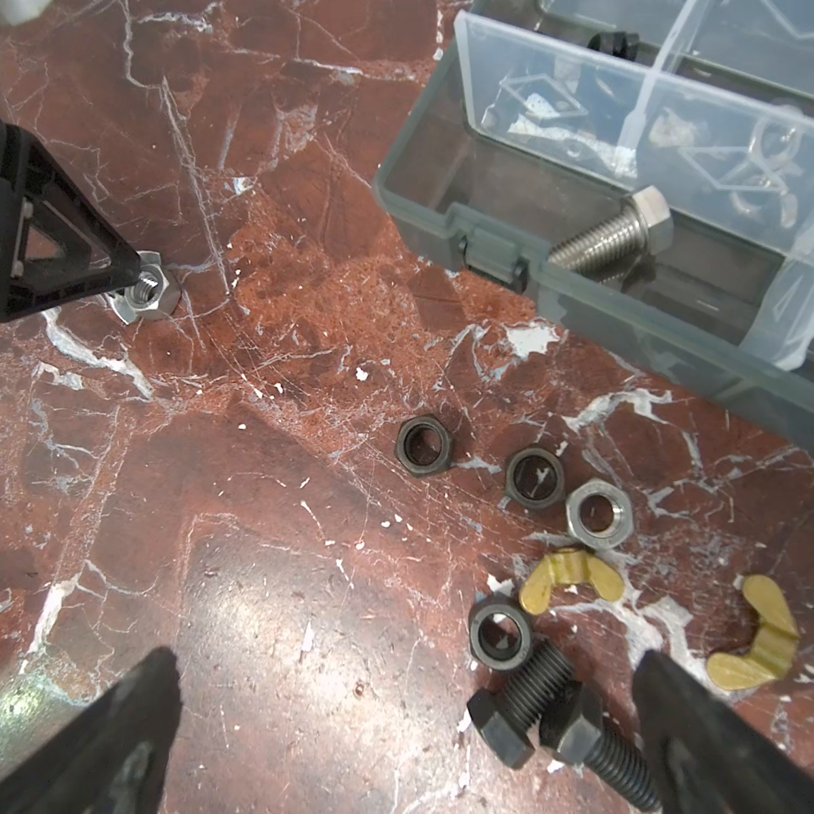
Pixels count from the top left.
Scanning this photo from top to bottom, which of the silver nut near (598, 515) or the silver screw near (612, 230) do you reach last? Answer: The silver nut
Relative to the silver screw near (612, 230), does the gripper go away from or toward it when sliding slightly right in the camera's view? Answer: Toward
